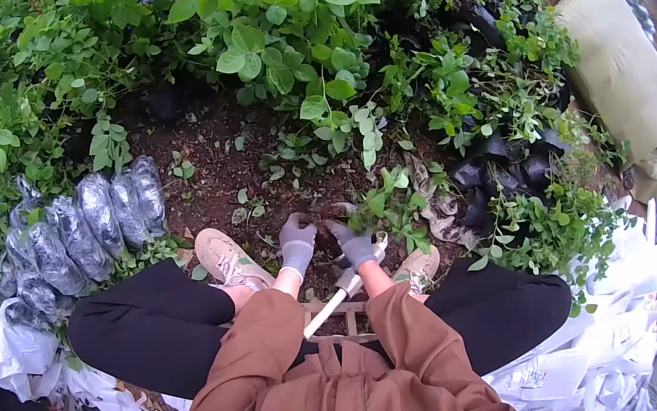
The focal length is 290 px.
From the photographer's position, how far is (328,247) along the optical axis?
0.696 meters

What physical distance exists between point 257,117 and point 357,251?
40.3cm

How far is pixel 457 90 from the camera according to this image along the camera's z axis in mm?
449

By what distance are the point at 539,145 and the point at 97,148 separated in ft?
3.400

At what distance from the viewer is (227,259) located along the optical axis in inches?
24.00

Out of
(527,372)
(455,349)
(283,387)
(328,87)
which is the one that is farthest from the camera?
(527,372)

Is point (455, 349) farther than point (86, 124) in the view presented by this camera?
No

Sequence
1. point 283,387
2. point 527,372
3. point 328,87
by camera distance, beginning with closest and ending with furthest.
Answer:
1. point 283,387
2. point 328,87
3. point 527,372

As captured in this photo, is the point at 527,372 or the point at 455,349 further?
the point at 527,372

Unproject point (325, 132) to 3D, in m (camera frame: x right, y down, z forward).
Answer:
(-0.005, -0.146, 0.575)

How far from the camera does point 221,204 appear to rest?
0.649 m

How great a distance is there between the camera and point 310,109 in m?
0.433

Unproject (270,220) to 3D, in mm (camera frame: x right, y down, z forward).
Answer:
(-134, 35, 670)

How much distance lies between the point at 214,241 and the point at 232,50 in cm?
42.3

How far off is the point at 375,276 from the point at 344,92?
0.321m

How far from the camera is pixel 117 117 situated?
1.947 ft

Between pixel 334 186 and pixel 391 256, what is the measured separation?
233mm

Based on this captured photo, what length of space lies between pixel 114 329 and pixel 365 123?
555 millimetres

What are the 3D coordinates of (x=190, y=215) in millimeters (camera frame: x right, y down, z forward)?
(-331, 22, 644)

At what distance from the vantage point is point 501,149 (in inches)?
24.15

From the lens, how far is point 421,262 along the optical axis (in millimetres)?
693

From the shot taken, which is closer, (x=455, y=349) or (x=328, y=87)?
(x=455, y=349)

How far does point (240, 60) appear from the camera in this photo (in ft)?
1.138
